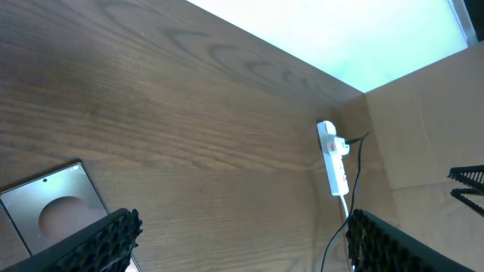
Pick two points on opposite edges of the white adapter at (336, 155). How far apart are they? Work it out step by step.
Actual size ≈ 20.4 cm
Endpoints: (329, 121), (345, 193)
Size in the image = sqrt((345 - 329)^2 + (193 - 121)^2) = 74 px
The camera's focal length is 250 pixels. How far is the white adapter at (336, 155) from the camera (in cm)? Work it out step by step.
Distance from the camera = focal length * actual size / size in the image = 250 * 20.4 / 74 = 68.9 cm
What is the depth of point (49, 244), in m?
0.26
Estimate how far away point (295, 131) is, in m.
0.63
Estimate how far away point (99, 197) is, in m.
0.29
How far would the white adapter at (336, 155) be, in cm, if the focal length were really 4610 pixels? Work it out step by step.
Distance from the camera = focal length * actual size / size in the image = 4610 * 20.4 / 74 = 1270.9 cm
